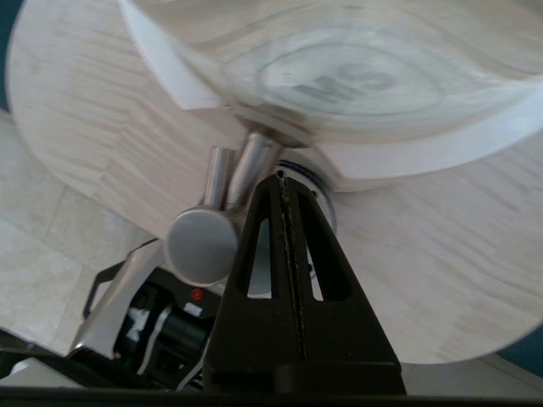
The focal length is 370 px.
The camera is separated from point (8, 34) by 750 millimeters.
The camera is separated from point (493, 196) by 348 millimeters.
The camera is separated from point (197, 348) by 939 millimeters.
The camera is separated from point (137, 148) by 398 millimeters.
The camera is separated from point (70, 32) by 409 millimeters.
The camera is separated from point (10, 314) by 1336 millimeters.
